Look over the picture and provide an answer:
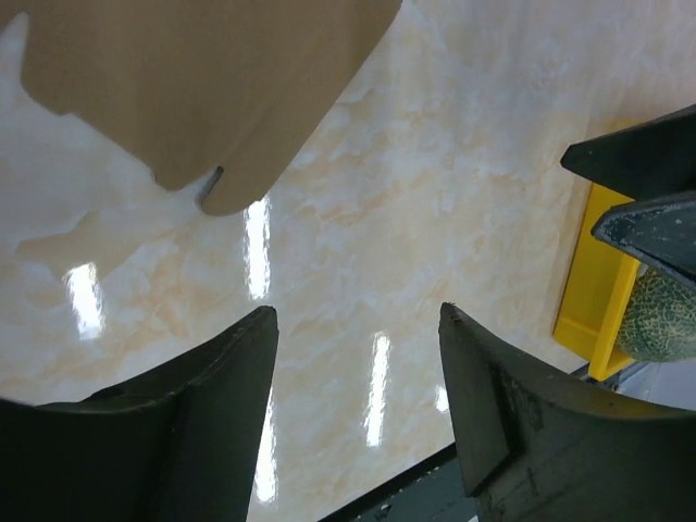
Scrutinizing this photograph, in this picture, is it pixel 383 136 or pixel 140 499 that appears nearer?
pixel 140 499

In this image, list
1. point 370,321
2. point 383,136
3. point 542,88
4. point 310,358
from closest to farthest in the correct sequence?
point 383,136
point 310,358
point 370,321
point 542,88

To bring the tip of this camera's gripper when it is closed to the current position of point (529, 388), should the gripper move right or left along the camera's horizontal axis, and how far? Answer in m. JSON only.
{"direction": "right", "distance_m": 0.031}

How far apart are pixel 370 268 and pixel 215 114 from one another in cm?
13.1

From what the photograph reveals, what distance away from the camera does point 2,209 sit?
6.05 inches

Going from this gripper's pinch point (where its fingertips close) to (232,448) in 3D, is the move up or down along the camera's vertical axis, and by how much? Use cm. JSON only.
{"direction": "down", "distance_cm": 2.3}

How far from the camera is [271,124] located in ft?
0.663

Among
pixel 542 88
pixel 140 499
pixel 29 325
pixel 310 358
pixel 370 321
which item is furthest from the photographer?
pixel 542 88

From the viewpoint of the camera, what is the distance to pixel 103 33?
15.4 cm

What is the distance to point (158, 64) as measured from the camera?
0.548ft

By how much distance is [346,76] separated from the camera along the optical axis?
21.7 centimetres

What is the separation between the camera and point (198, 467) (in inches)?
3.01

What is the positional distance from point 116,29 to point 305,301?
156mm

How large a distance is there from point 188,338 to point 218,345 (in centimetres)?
12.2

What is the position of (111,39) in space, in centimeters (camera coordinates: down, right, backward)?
(-8.2, -9.0, -15.6)

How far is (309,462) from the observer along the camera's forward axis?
30.1cm

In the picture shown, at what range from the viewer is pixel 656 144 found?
22.6 centimetres

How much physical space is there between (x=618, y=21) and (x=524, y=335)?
286 millimetres

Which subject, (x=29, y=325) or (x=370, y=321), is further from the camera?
(x=370, y=321)

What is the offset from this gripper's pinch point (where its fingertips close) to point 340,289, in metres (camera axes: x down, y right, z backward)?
(-0.002, -0.009, -0.114)

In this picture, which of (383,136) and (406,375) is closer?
(383,136)

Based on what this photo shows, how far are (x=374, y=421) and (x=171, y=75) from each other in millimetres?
270

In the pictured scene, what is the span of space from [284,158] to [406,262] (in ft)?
0.384

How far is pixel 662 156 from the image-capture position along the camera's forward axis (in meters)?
0.228

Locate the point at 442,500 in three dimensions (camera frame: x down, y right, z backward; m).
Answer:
(0.245, 0.090, -0.431)

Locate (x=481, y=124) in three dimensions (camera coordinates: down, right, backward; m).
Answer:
(-0.093, 0.087, -0.287)

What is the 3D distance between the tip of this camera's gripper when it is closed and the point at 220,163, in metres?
0.100
